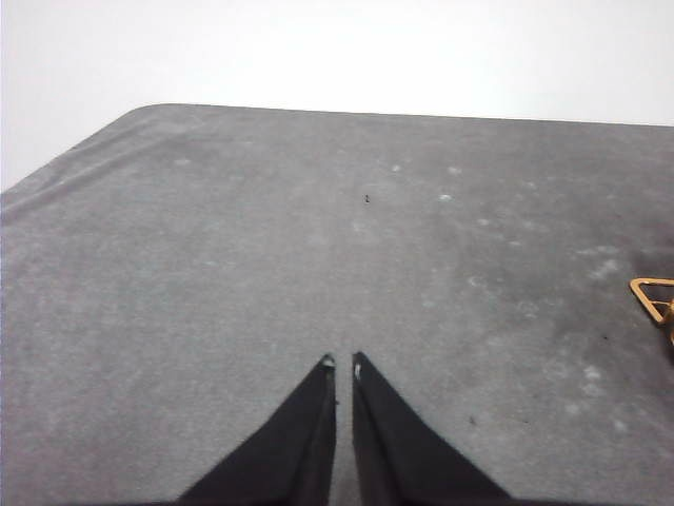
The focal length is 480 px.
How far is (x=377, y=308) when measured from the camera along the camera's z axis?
326mm

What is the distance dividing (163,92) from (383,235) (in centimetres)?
47.6

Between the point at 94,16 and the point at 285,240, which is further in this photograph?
the point at 94,16

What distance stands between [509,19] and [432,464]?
67.8cm

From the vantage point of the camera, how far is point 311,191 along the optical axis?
477 millimetres

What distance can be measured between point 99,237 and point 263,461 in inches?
14.70

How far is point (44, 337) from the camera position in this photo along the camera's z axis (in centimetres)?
29.7

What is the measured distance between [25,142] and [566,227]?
78.6 cm

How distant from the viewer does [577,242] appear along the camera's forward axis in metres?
0.405

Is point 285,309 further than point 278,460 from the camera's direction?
Yes

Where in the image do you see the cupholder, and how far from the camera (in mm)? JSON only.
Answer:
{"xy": [652, 296], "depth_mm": 344}

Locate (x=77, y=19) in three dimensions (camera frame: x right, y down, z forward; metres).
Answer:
(-0.369, -0.323, 0.661)

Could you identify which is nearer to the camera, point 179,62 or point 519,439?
point 519,439

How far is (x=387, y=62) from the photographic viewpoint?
66.4 cm

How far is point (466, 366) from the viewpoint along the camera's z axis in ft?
0.930

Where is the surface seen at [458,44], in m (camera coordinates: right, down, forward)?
(0.153, -0.281, 0.646)

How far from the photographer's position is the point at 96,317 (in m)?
0.313

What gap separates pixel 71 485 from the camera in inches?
8.54
